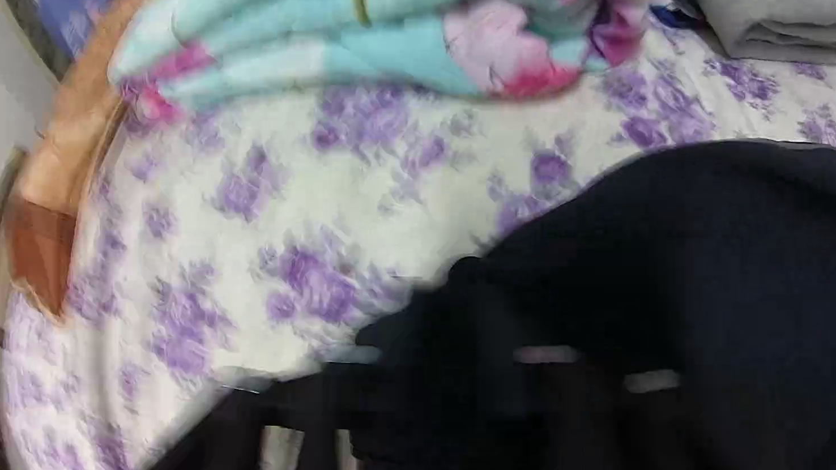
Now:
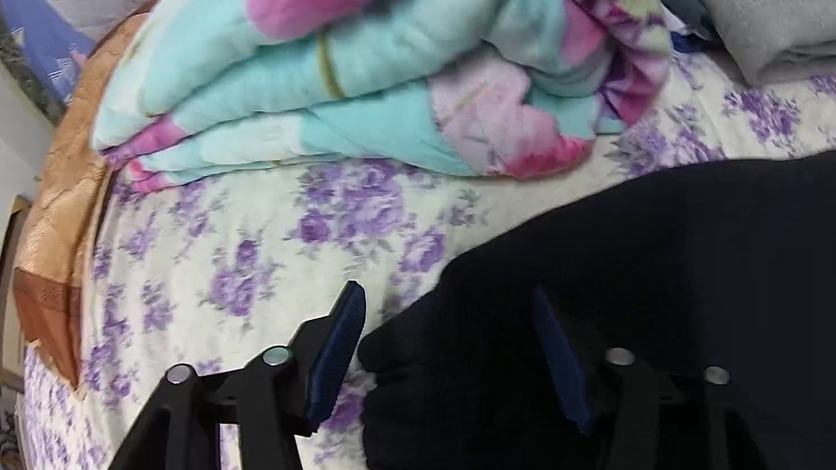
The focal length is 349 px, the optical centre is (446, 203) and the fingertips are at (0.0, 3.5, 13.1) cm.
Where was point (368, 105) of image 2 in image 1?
[388, 31]
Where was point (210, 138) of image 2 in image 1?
[234, 61]
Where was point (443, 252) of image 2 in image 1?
[442, 154]
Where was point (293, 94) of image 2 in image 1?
[325, 16]
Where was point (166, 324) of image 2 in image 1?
[166, 233]
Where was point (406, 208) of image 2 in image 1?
[410, 118]
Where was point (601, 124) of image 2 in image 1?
[588, 62]
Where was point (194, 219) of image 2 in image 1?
[204, 136]
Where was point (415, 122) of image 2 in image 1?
[428, 45]
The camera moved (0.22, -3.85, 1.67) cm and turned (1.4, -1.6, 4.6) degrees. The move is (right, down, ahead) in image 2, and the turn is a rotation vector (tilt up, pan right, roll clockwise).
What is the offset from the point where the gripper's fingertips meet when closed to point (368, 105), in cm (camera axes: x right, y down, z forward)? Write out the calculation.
Same point in image 1: (388, 31)
Lens distortion: too large to triangulate
Depth ≈ 14.4 cm
Right of the camera ≈ -3.4 cm
Down from the camera ≈ -4.3 cm
From the fingertips = (right, down, depth) − fingertips = (-3.4, -4.3, 14.4) − (0.0, 3.5, 13.1) = (-3.4, -7.8, 1.3) cm
Between the fingers? no
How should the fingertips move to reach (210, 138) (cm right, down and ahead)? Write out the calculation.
Same point in image 1: (234, 61)
Lens distortion: too large to triangulate
Depth ≈ 17.3 cm
Right of the camera ≈ -14.2 cm
Down from the camera ≈ -3.9 cm
From the fingertips = (right, down, depth) − fingertips = (-14.2, -3.9, 17.3) − (0.0, 3.5, 13.1) = (-14.2, -7.4, 4.2) cm
Between the fingers? no
